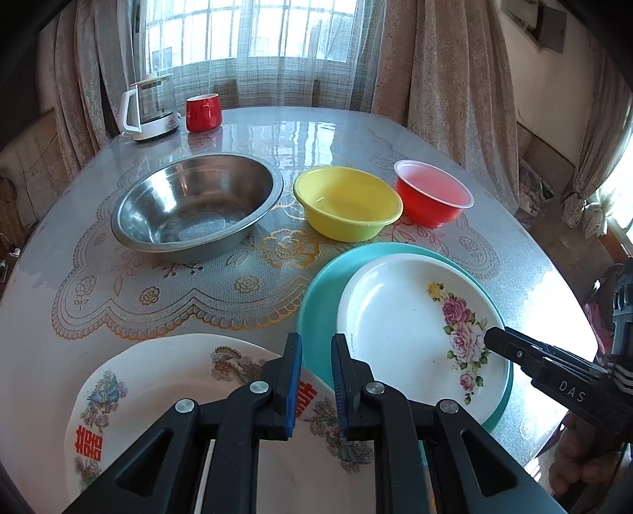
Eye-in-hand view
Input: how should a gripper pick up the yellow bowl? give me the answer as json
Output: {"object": "yellow bowl", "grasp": "pinch the rim from above", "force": "gentle", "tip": "keep it level while lifting"}
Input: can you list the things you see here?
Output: there's a kettle, a red mug, a metal bowl, a yellow bowl, a red bowl, a teal dish, floral white dishes, a table and curtains.
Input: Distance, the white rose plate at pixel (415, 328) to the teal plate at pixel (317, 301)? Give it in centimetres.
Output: 8.4 cm
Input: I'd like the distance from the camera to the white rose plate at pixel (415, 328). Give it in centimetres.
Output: 18.1 cm
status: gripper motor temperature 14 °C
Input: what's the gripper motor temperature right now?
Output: the gripper motor is at 14 °c.
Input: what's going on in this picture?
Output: a black gripper is reaching over a patterned table set with bowls, plates, a red mug and a kettle, with curtained windows behind.
